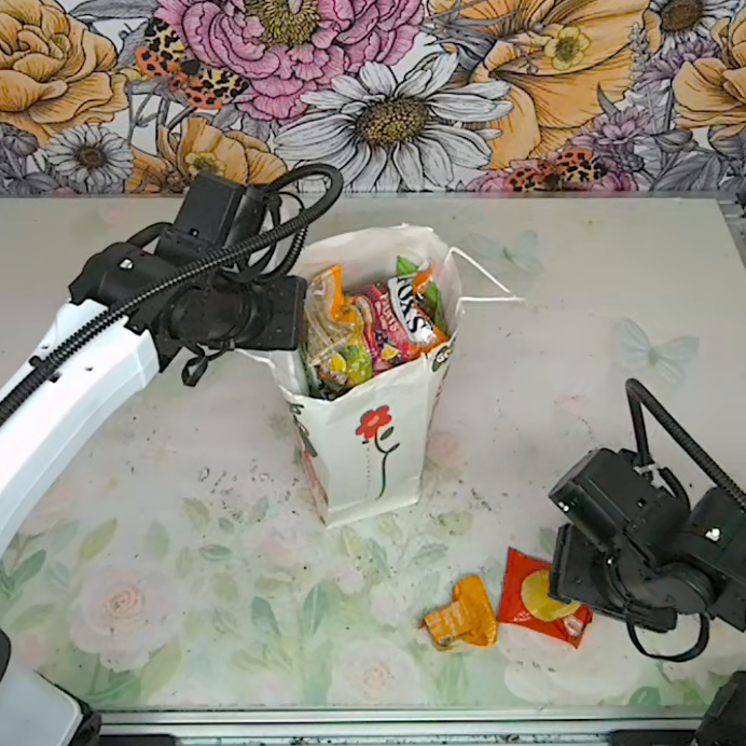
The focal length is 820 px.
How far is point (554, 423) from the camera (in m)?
1.003
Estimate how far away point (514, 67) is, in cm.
110.1
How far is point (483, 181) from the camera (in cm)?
126.6
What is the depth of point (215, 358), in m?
0.685
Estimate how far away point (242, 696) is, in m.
0.799
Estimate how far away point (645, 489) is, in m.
0.625
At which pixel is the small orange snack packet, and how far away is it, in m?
(471, 619), 0.837 m
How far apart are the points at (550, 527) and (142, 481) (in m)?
0.465
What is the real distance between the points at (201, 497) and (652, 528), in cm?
50.4
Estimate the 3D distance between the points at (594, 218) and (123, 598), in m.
0.830
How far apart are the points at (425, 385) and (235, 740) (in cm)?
38.7
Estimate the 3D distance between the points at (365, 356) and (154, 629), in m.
0.356
